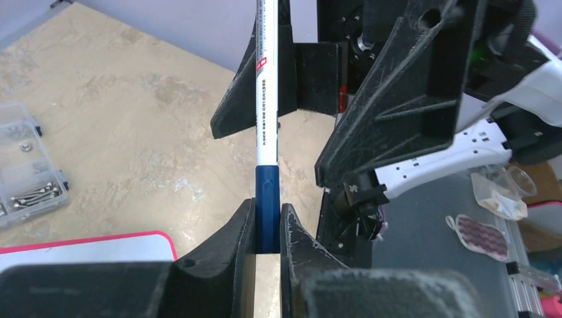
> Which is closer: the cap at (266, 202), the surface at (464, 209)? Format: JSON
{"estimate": "cap at (266, 202)"}
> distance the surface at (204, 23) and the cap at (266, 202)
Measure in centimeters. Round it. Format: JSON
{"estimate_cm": 66}
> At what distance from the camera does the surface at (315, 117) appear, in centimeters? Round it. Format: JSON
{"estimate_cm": 75}
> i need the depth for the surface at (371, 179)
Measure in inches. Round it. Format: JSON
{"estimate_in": 20}
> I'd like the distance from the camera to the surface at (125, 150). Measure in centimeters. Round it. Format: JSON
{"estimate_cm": 53}
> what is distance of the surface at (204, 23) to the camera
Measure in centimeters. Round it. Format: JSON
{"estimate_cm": 67}
